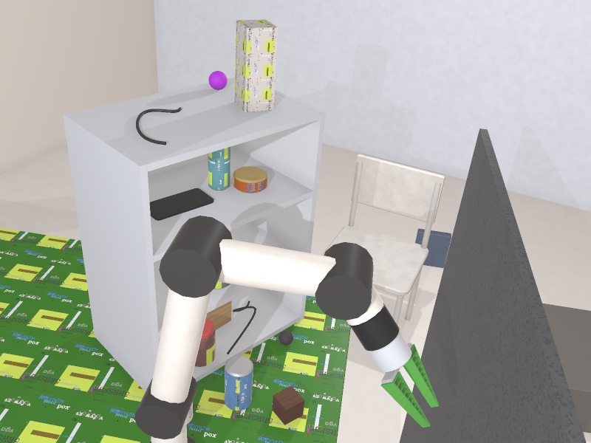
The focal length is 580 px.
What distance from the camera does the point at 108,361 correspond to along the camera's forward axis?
58.61 inches

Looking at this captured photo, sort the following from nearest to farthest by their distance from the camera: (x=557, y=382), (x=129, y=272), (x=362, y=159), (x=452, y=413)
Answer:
1. (x=557, y=382)
2. (x=129, y=272)
3. (x=452, y=413)
4. (x=362, y=159)

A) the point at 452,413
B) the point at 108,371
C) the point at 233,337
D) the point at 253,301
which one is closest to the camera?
the point at 452,413

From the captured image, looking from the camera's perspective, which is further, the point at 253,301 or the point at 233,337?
the point at 253,301

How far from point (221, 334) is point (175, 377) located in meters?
0.53

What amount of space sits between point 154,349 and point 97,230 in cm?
29.5

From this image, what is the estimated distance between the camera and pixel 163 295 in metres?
1.39

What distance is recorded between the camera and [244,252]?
93.6 cm

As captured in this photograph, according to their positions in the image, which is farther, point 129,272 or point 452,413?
point 452,413

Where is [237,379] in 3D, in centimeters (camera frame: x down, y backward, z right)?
(36.0, -132.4, -13.2)

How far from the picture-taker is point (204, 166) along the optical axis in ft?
5.00

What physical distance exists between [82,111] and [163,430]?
68.3cm

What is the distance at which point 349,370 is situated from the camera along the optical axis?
2.73 m

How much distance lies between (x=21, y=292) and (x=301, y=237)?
842 mm

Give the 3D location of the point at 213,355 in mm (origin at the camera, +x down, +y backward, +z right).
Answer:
(342, -1482, -208)

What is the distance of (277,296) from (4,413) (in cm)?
76.1

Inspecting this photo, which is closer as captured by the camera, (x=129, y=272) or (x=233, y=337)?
(x=129, y=272)

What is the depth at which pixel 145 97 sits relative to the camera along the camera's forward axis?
1353 millimetres

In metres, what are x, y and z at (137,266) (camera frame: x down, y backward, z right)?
(0.094, -1.206, -0.329)

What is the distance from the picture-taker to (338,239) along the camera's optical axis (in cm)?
283.3

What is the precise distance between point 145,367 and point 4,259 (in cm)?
76.2

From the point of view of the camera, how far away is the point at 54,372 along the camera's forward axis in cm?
144.4

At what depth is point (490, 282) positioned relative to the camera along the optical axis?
3.846ft
